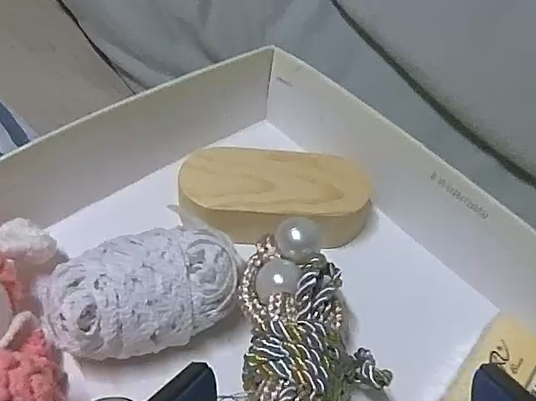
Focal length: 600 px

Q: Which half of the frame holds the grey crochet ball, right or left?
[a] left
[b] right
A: a
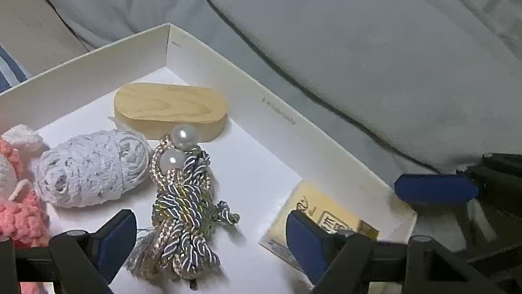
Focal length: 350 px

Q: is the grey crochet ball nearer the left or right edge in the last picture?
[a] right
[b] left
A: b
